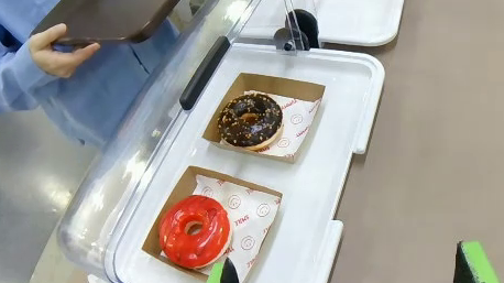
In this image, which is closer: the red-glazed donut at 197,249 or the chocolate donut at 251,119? The red-glazed donut.
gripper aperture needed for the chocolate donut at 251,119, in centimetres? 8.9 centimetres.
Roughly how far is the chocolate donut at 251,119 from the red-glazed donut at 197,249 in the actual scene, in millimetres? 198 millimetres.
